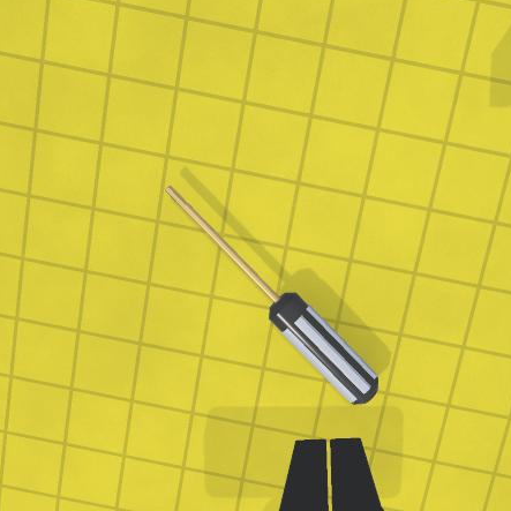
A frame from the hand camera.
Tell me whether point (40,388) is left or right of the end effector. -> That's left.
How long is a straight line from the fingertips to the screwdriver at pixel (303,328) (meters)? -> The gap is 0.097 meters.
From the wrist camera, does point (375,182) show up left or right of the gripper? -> Right for point (375,182).
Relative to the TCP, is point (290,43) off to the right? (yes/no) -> no
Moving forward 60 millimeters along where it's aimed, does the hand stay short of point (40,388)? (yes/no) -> yes
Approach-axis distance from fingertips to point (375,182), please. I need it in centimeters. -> I'd say 11.3 centimeters.
